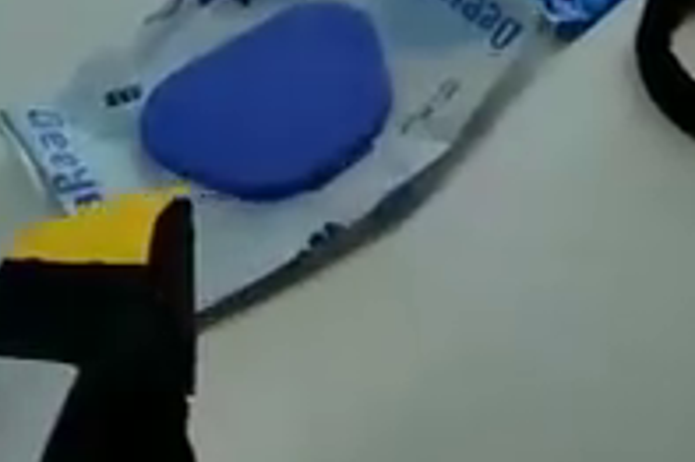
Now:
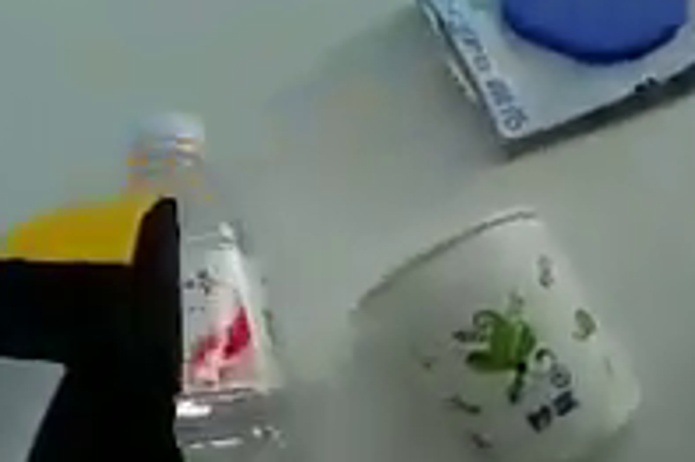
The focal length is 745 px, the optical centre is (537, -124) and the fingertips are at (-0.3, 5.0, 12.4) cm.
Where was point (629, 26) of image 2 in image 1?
[311, 138]
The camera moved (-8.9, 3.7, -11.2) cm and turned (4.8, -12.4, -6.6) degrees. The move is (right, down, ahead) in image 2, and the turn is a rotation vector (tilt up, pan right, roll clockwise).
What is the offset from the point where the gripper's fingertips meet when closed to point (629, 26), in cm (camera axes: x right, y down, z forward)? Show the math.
In image 1: (311, 138)
Lens distortion: too large to triangulate
Depth ≈ 37.4 cm
Right of the camera ≈ 4.7 cm
Down from the camera ≈ 7.7 cm
Offset = (right, down, depth) - fingertips = (4.7, 7.7, 37.4) - (-0.3, 5.0, 12.4) = (5.0, 2.7, 25.0) cm
Between the fingers? no
